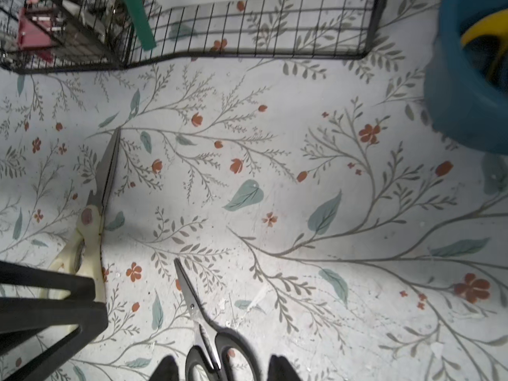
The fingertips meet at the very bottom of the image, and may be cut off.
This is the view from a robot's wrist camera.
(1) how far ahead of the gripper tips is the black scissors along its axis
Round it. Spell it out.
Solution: Seven centimetres.
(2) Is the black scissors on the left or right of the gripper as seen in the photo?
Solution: Left.
